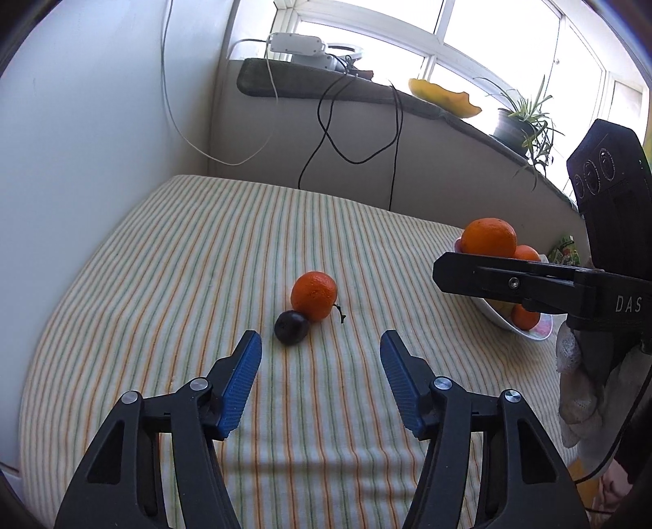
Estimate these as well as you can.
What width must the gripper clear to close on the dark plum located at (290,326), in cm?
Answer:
~2.4 cm
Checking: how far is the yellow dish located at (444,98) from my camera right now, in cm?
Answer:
~39.3 cm
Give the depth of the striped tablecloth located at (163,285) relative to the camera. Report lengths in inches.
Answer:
~6.7 in
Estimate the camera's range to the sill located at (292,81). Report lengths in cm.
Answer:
~36.5 cm
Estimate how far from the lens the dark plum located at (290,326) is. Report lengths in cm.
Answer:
~16.1 cm
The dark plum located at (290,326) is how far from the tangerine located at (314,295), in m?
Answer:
~0.027 m
